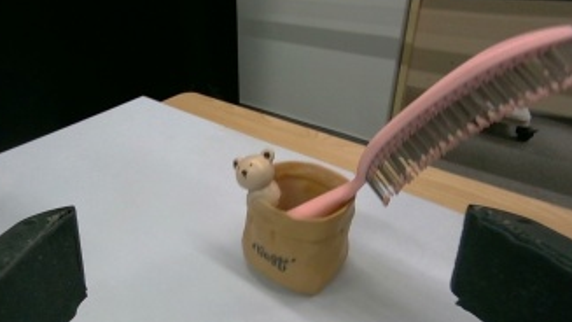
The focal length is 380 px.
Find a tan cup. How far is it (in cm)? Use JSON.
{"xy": [296, 251], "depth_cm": 26.3}
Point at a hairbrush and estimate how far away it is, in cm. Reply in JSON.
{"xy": [537, 63], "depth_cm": 16.6}
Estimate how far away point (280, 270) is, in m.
0.28
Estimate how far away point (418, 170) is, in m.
0.20
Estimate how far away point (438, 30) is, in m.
1.24
